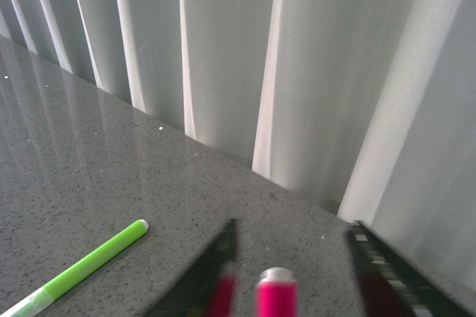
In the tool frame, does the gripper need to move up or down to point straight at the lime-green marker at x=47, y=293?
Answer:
down
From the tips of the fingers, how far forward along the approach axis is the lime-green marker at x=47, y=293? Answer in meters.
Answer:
0.088 meters
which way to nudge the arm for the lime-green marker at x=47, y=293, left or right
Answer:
left
